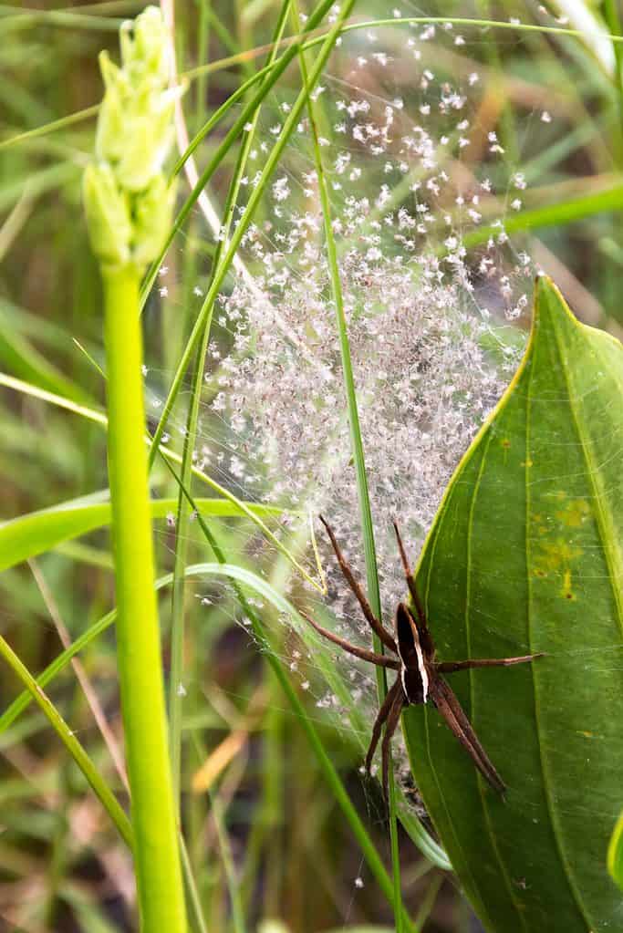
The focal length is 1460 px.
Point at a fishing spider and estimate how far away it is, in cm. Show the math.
Location: (413, 672)
Opposite edges: (321, 515), (500, 793)
Apparent size = √((500 - 321)² + (793 - 515)²) = 331 px
Physical size ≈ 6.3 cm
Distance = focal length · physical size / apparent size = 1460 · 6.3 / 331 = 27.8 cm
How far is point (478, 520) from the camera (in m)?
0.266
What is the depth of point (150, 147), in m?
0.201
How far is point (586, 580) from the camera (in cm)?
26.6
